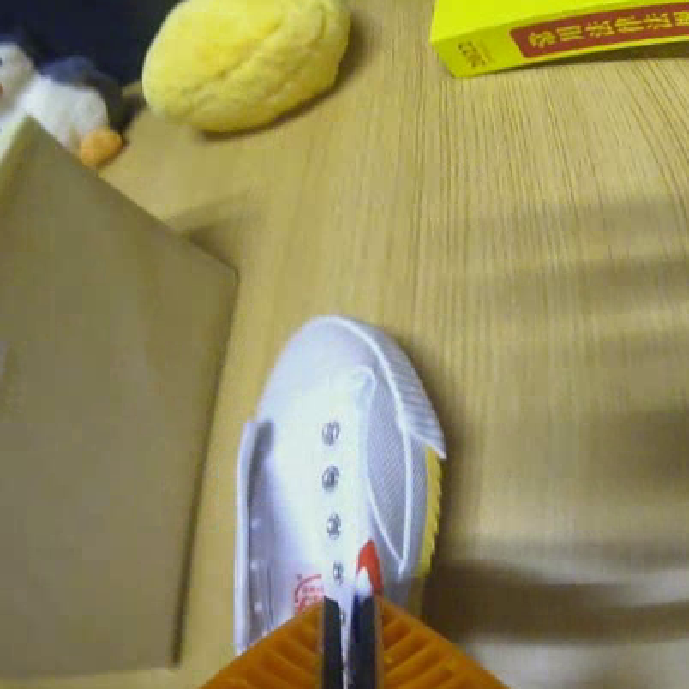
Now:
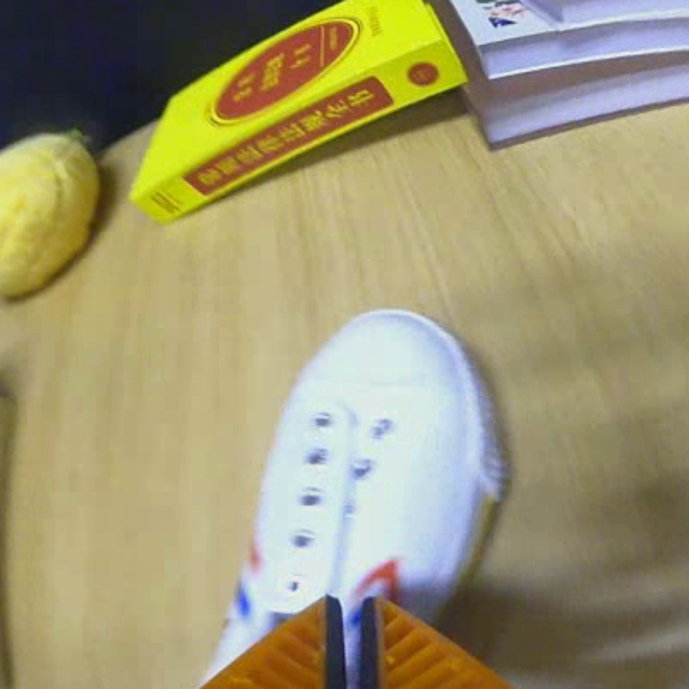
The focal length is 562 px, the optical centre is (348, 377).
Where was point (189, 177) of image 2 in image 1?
[516, 33]
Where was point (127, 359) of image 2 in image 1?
[430, 222]
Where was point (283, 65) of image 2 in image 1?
out of view
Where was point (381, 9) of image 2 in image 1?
out of view
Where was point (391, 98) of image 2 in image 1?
out of view
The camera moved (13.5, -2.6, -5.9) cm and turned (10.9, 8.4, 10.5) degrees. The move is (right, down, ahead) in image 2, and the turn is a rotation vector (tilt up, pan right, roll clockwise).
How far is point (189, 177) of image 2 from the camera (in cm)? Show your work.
Same point in image 1: (516, 33)
Lens distortion: too large to triangulate
Estimated depth ≈ 37.6 cm
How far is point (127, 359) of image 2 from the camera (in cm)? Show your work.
Same point in image 1: (430, 222)
Lens distortion: too large to triangulate
Estimated depth ≈ 35.5 cm
